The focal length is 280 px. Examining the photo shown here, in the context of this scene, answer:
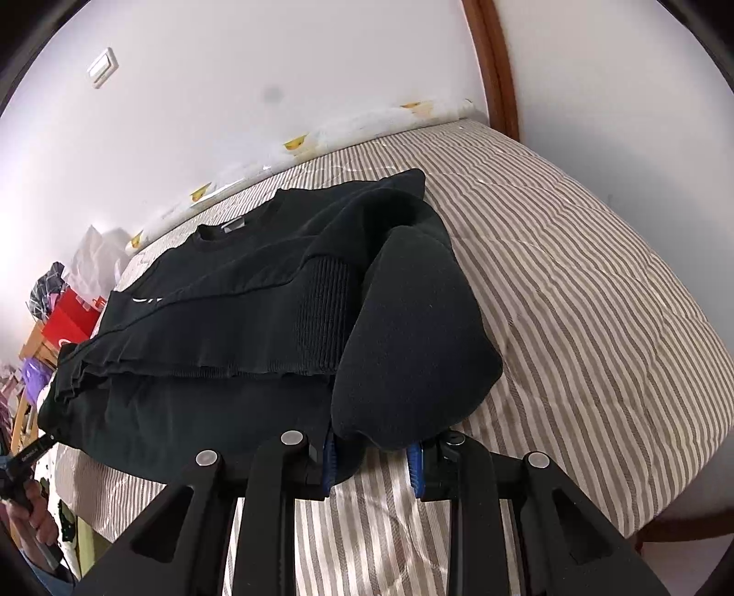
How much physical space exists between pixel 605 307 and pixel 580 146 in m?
0.360

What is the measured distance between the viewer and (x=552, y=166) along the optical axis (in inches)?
10.90

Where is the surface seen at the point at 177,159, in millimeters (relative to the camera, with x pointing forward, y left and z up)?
(468, 449, 348)

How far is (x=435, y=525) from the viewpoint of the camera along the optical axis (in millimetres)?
110

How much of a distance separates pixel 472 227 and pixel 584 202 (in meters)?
0.137

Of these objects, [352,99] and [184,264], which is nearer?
[184,264]

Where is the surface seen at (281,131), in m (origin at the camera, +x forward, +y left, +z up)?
(0.485, 0.191, 0.375)

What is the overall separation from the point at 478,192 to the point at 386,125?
0.304m

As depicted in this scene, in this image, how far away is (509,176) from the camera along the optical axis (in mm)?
280

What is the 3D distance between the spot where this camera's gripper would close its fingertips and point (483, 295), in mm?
109

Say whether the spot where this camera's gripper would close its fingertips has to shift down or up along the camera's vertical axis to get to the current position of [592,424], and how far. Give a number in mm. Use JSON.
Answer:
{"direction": "down", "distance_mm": 26}

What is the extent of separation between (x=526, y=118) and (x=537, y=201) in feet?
1.187

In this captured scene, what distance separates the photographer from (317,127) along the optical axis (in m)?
0.488

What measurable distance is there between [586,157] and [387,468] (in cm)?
50.7

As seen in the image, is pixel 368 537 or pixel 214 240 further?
pixel 214 240

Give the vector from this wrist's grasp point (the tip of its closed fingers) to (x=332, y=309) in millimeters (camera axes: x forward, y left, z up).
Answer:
(15, 22, 37)

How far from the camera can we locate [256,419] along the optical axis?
0.172 meters

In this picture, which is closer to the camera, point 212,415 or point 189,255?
point 212,415

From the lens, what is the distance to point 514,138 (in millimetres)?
487

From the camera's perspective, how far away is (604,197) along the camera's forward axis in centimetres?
31.2

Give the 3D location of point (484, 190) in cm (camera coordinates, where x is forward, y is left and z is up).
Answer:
(27.0, -11.9, 13.0)

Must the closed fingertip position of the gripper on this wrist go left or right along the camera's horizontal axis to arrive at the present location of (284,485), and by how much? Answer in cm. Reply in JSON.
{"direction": "left", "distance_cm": 2.4}

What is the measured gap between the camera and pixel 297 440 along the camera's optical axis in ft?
0.251

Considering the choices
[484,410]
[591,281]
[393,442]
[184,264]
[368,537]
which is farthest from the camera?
[184,264]

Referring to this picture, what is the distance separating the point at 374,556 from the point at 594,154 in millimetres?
539

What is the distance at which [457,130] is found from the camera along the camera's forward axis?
0.427m

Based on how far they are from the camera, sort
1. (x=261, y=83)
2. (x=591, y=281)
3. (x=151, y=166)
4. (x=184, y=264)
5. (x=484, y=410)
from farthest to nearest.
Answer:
(x=151, y=166) > (x=261, y=83) > (x=184, y=264) > (x=591, y=281) > (x=484, y=410)
